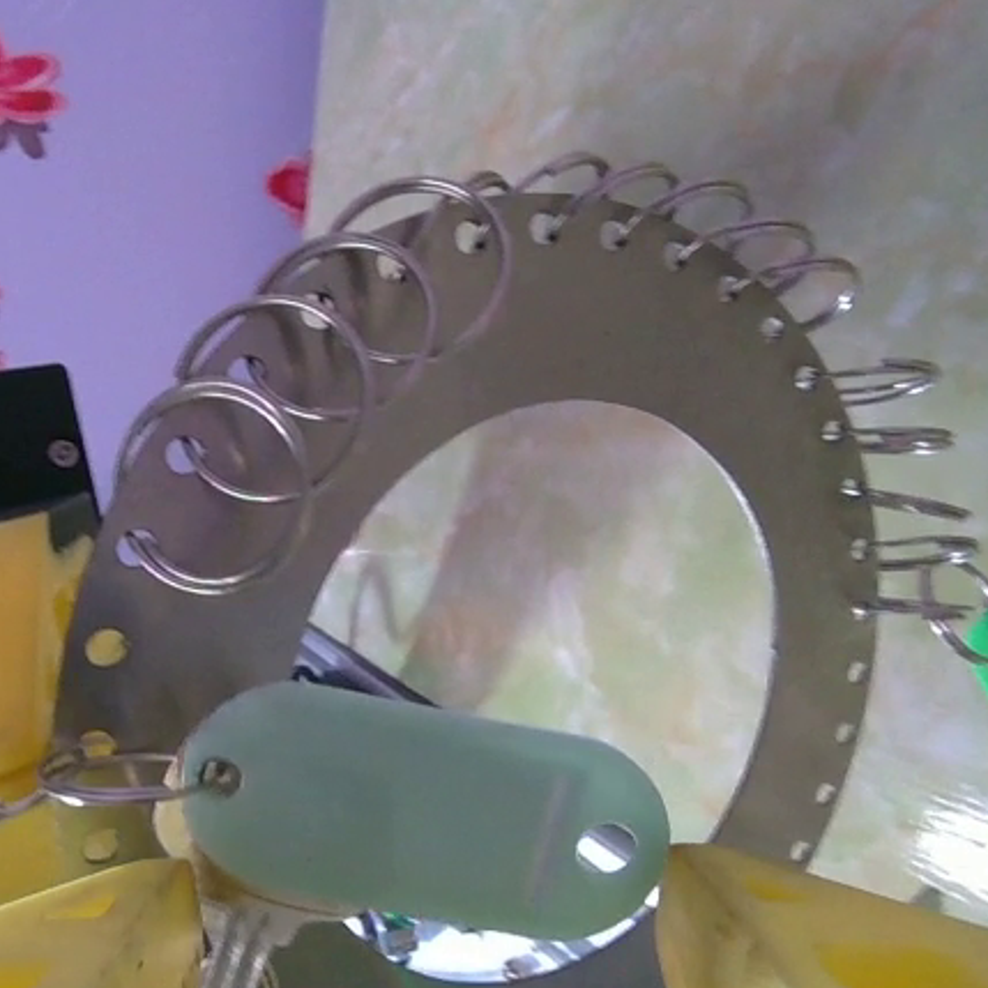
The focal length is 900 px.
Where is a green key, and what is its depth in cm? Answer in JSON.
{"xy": [362, 802], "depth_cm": 8.6}
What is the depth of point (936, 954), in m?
0.069
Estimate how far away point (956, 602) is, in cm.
22.1
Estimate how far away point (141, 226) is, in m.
0.678
